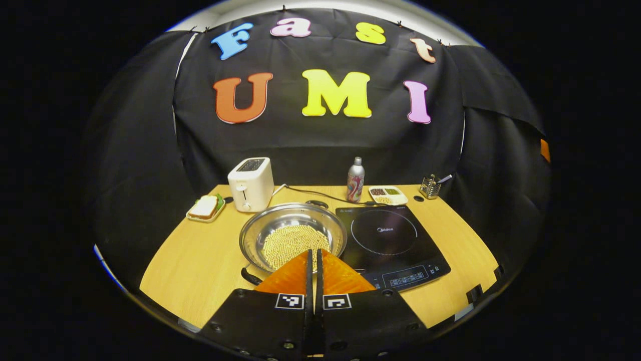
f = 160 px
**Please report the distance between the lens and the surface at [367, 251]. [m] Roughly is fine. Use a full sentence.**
From the lens, the surface at [367, 251] is about 0.32 m away.

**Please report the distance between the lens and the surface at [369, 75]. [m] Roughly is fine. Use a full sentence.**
From the lens, the surface at [369, 75] is about 0.61 m away.

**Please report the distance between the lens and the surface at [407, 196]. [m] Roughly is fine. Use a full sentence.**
From the lens, the surface at [407, 196] is about 0.60 m away.

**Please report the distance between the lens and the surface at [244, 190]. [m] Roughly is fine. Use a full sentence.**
From the lens, the surface at [244, 190] is about 0.48 m away.

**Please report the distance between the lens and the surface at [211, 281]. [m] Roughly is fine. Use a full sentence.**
From the lens, the surface at [211, 281] is about 0.24 m away.

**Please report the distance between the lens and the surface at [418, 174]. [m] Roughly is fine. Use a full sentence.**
From the lens, the surface at [418, 174] is about 0.77 m away.

